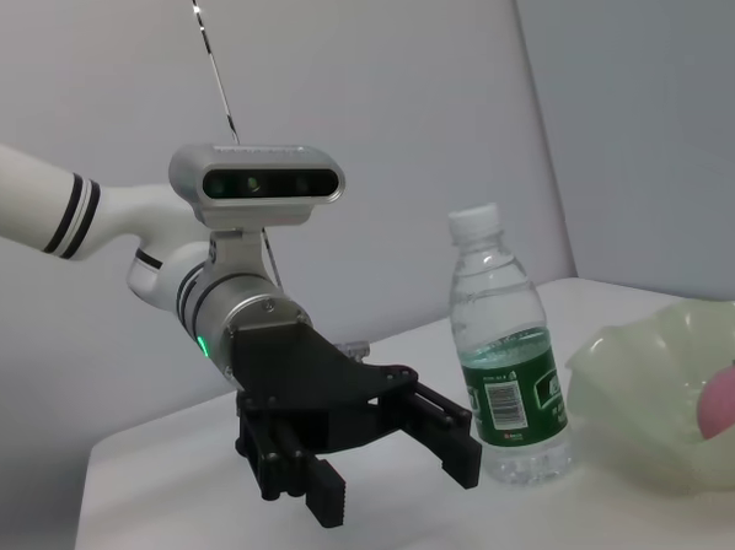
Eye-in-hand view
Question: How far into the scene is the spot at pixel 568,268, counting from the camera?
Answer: 37.1 in

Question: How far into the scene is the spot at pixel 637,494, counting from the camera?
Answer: 17.1 in

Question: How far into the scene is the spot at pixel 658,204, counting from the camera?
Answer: 29.7 in

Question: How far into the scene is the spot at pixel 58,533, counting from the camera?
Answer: 31.2 in

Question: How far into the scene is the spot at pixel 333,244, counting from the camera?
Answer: 34.2 in

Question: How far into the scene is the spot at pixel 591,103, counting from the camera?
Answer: 31.6 in

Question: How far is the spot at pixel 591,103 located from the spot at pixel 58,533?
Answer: 28.6 in

